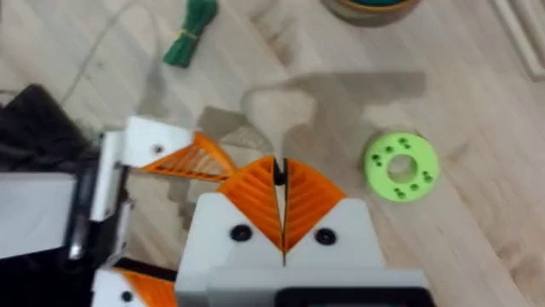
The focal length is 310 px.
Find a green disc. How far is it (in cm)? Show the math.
Position in the image: (404, 186)
Endpoints: (364, 167), (438, 167)
Apparent size = 438 - 364 = 74 px
True size ≈ 8.9 cm
Distance = focal length * true size / apparent size = 310 * 8.9 / 74 = 37.3 cm
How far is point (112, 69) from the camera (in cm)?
41.9
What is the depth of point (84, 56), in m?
0.419
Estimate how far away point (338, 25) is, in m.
0.381
